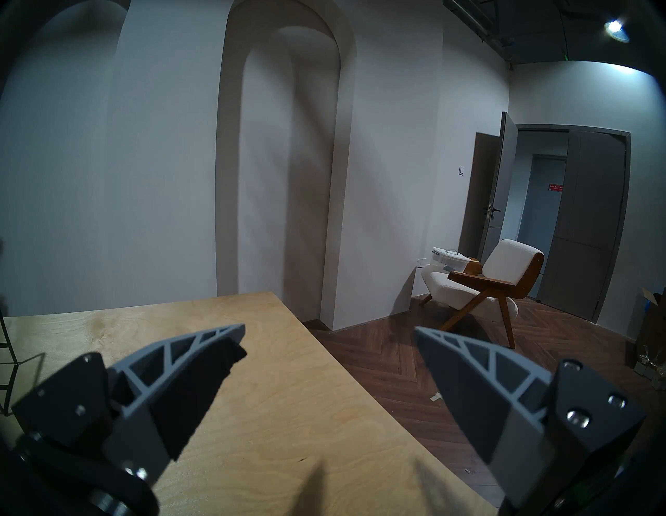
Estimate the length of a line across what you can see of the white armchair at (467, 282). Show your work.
True span ≈ 77.9 cm
Edge pixels: (422, 271), (524, 297)
Span in pixels = sqrt((524 - 422)^2 + (297 - 271)^2) = 105 px
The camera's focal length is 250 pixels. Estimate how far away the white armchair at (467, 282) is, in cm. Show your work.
Depth = focal length * true span / span in pixels = 250 * 77.9 / 105 = 185.5 cm
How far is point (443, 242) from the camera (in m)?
2.685
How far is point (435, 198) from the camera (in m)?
2.456
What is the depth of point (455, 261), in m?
2.030
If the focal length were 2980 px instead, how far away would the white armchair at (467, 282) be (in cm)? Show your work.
Depth = focal length * true span / span in pixels = 2980 * 77.9 / 105 = 2210.9 cm
